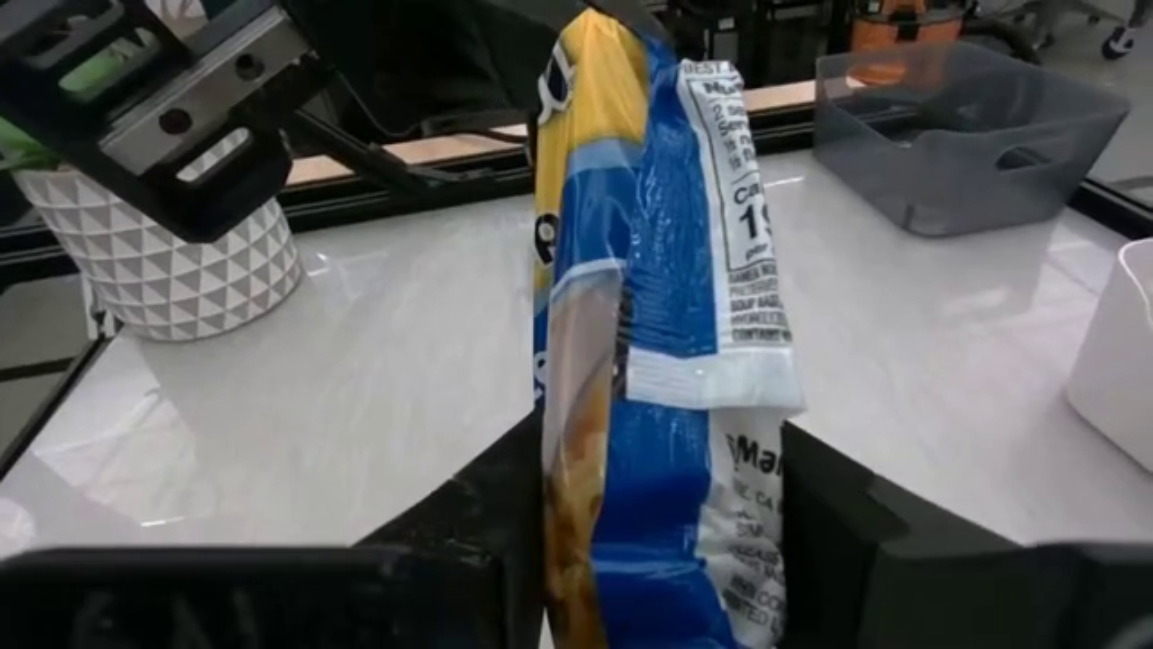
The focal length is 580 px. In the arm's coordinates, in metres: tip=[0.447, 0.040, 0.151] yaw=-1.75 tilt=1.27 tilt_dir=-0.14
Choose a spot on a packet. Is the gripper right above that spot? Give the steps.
Packet: pixel (667, 372)
Going straight down, the gripper lands at: (634, 426)
Error right in the picture ≈ 0.005 m
Error up in the picture ≈ -0.020 m (measured parallel to the ground, though from here the point appears above the landing spot)
Picture right, in the arm's axes = (cos(yaw), sin(yaw)) = (cos(-1.75), sin(-1.75)) = (-0.178, -0.984)
Picture up, in the arm's axes = (-sin(yaw), cos(yaw)) = (0.984, -0.178)
Move = error right * picture right + error up * picture up = 0.005 * (-0.178, -0.984) + (-0.020) * (0.984, -0.178) = (-0.021, -0.001) m
New position = tip + move = (0.447, 0.040) + (-0.021, -0.001) = (0.426, 0.039) m
Distance to move = sqrt((-0.021)^2 + (-0.001)^2) = 0.021 m
Lined up (within 0.02 m)? 0.021 >= 0.02, so no
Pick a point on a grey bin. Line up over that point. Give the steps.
Grey bin: pixel (943, 146)
Going straight down, the gripper lands at: (634, 426)
Error right in the picture ≈ 0.215 m
Error up in the picture ≈ 0.292 m
Picture right, in the arm's axes = (cos(yaw), sin(yaw)) = (cos(-1.75), sin(-1.75)) = (-0.178, -0.984)
Picture up, in the arm's axes = (-sin(yaw), cos(yaw)) = (0.984, -0.178)
Move = error right * picture right + error up * picture up = 0.215 * (-0.178, -0.984) + 0.292 * (0.984, -0.178) = (0.249, -0.264) m
New position = tip + move = (0.447, 0.040) + (0.249, -0.264) = (0.696, -0.224) m
Distance to move = sqrt(0.249^2 + (-0.264)^2) = 0.363 m
Lined up to begin with (within 0.02 m)? 0.363 >= 0.02, so no
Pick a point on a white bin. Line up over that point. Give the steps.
White bin: pixel (1110, 381)
Going straight down, the gripper lands at: (634, 426)
Error right in the picture ≈ 0.217 m
Error up in the picture ≈ 0.119 m
Picture right, in the arm's axes = (cos(yaw), sin(yaw)) = (cos(-1.75), sin(-1.75)) = (-0.178, -0.984)
Picture up, in the arm's axes = (-sin(yaw), cos(yaw)) = (0.984, -0.178)
Move = error right * picture right + error up * picture up = 0.217 * (-0.178, -0.984) + 0.119 * (0.984, -0.178) = (0.078, -0.235) m
New position = tip + move = (0.447, 0.040) + (0.078, -0.235) = (0.525, -0.195) m
Distance to move = sqrt(0.078^2 + (-0.235)^2) = 0.248 m
Lined up to begin with (within 0.02 m)? 0.248 >= 0.02, so no
